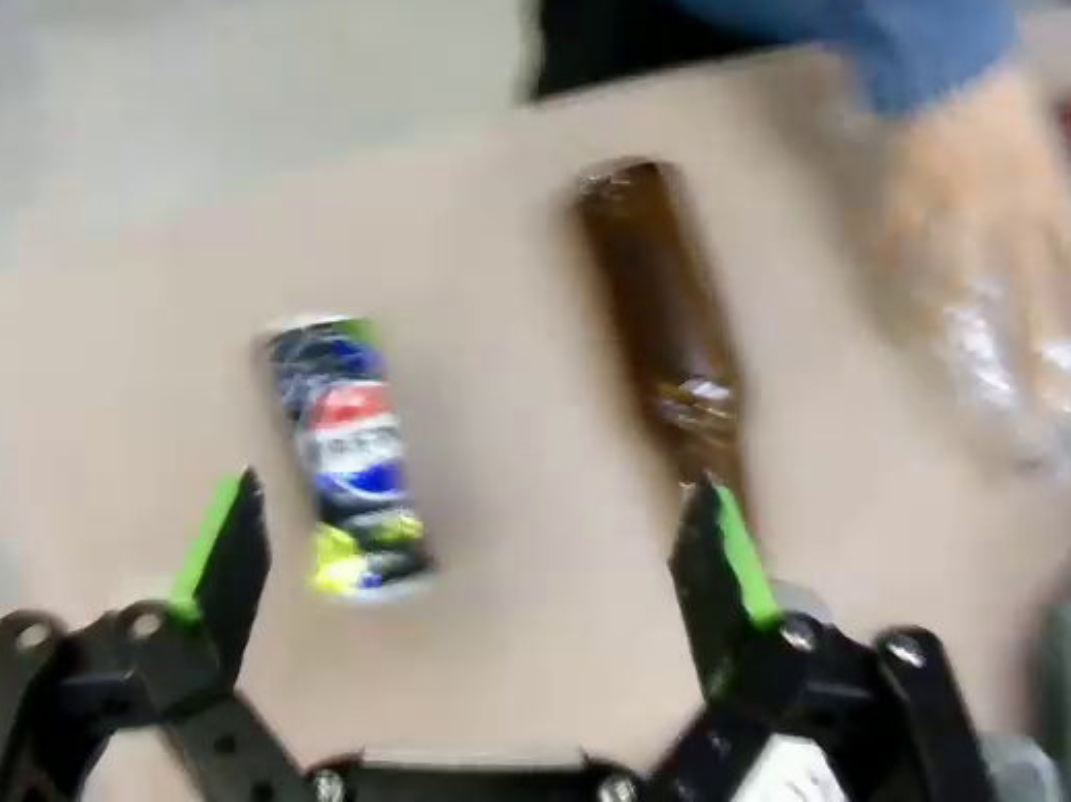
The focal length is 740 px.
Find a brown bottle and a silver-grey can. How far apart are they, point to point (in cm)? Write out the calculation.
Brown bottle: at (663, 310), depth ≈ 29.0 cm
Silver-grey can: at (349, 458), depth ≈ 27.0 cm
Difference across the image ≈ 13.6 cm
Depth difference = 29.0 - 27.0 = 2.0 cm
Straight-line distance = √(difference across the image² + depth difference²) = √(13.6² + 2.0²) = 13.7 cm
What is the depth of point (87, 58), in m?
1.290
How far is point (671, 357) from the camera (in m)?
0.287
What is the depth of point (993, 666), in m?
0.283
